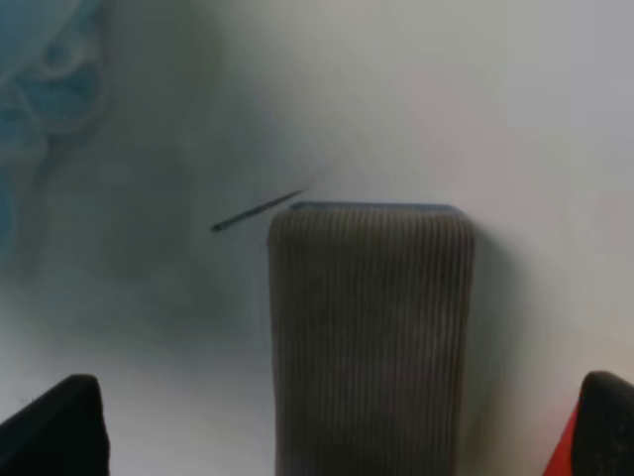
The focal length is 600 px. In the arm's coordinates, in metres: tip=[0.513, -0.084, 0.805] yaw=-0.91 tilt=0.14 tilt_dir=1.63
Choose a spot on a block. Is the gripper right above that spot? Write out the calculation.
Block: at (371, 338)
Where the gripper would land: (343, 291)
Offset right in the picture ≈ 0.008 m
Offset up in the picture ≈ -0.014 m
Picture right, in the arm's axes = (cos(yaw), sin(yaw)) = (cos(-0.91), sin(-0.91)) = (0.614, -0.790)
Picture up, in the arm's axes = (-sin(yaw), cos(yaw)) = (0.790, 0.614)
Move = offset right × picture right + offset up × picture up = 0.008 × (0.614, -0.790) + (-0.014) × (0.790, 0.614) = (-0.006, -0.015) m
Goal = tip + move = (0.513, -0.084) + (-0.006, -0.015) = (0.507, -0.099) m
Distance to move = √((-0.006)² + (-0.015)²) = 0.016 m
Lined up (within 0.02 m)? 0.016 < 0.02, so yes
